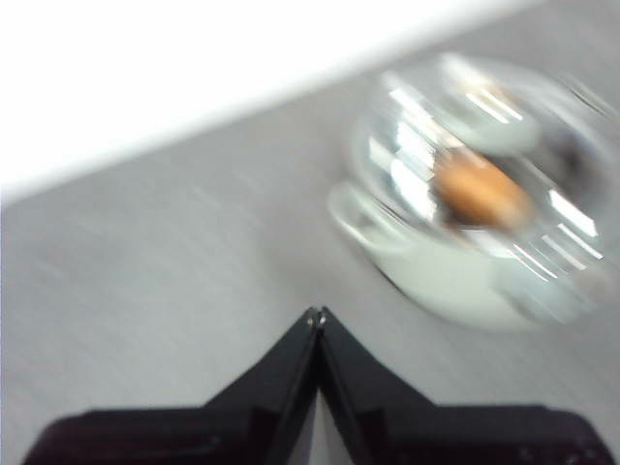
lid position in the image:
474,164
